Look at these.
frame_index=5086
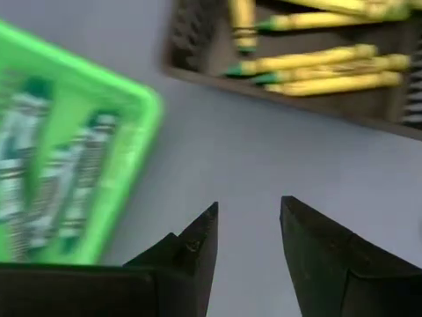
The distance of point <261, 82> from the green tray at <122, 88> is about nine centimetres.
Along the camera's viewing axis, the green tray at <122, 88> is thirteen centimetres out.
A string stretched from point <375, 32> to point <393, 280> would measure eighteen centimetres.
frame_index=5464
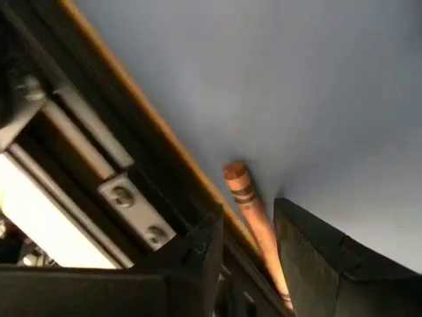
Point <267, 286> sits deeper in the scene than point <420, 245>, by three centimetres.
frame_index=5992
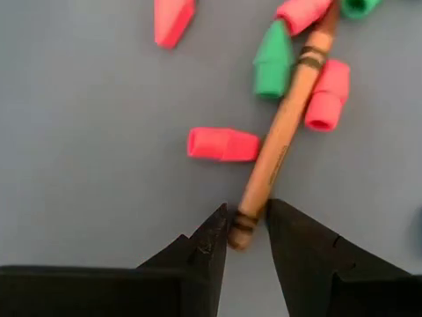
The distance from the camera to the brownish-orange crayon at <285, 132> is ten centimetres.
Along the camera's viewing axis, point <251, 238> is eleven centimetres out.
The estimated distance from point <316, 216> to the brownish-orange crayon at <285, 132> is four centimetres.
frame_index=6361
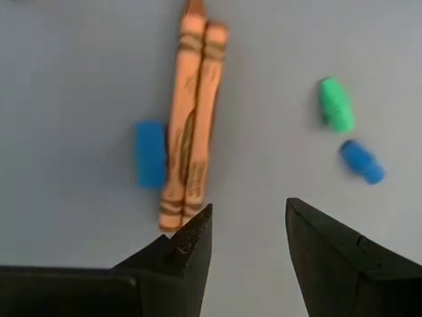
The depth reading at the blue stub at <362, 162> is fourteen centimetres.
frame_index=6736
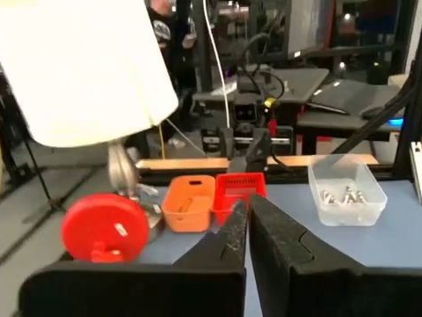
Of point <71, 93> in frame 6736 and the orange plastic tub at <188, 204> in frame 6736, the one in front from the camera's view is point <71, 93> in frame 6736.
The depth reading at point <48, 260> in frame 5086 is eighteen centimetres.
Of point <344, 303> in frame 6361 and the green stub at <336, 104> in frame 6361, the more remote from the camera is the green stub at <336, 104> in frame 6361.
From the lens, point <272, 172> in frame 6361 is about fourteen centimetres away.
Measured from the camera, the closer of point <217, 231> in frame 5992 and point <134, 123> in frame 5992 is point <217, 231> in frame 5992.
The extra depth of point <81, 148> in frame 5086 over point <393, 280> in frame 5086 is fourteen centimetres.
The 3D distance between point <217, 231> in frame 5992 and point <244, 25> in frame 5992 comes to seven centimetres.
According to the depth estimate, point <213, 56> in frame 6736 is one hundred seven centimetres from the camera.
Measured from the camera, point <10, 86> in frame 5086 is seventeen centimetres away.
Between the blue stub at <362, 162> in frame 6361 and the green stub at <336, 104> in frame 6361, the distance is four centimetres.
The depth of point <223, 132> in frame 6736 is fifty-eight centimetres.
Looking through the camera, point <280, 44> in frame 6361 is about twelve centimetres away.
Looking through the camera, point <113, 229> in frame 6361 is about twelve centimetres away.
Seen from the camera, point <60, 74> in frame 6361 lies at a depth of ten centimetres.
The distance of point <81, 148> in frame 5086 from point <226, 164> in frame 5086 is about nine centimetres.
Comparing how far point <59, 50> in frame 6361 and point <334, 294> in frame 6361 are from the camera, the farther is point <59, 50> in frame 6361.
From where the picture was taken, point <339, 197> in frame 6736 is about sixty-six centimetres away.
